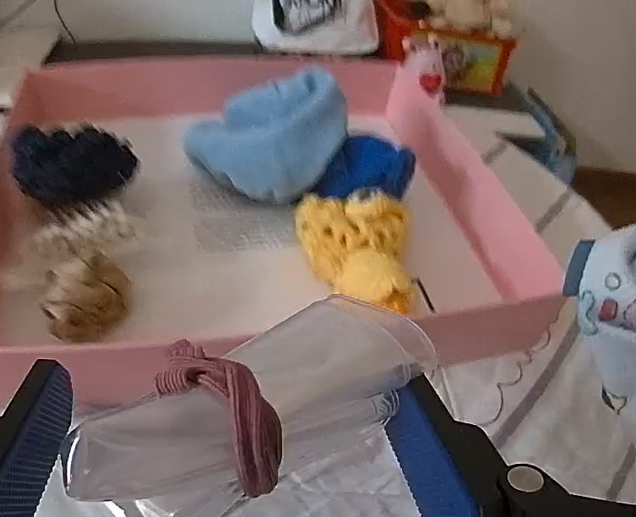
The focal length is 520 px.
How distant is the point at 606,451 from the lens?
0.875 feet

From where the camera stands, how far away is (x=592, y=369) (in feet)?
1.009

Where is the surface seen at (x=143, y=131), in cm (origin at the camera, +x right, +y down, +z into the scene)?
(-13.7, -10.1, 40.0)

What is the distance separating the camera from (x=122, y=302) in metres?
0.275

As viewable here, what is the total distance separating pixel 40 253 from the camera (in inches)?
10.87

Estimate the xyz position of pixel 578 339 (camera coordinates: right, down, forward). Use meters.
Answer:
(0.174, 0.054, 0.325)

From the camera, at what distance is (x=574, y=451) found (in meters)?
0.265

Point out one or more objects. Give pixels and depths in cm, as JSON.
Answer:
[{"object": "pink tray", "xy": [139, 352], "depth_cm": 21.9}]

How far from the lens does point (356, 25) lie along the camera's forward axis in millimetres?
1221

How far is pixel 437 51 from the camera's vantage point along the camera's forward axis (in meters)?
1.200

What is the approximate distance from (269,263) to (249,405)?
23.5cm

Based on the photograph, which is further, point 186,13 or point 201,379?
point 186,13

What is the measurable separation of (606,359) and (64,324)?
23.8 centimetres

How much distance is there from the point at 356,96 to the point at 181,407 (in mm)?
383

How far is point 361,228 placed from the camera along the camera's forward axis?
298mm

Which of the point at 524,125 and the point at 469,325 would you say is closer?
the point at 469,325

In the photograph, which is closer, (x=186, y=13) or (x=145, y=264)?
(x=145, y=264)

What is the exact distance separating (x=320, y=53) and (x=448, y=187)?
3.636 ft
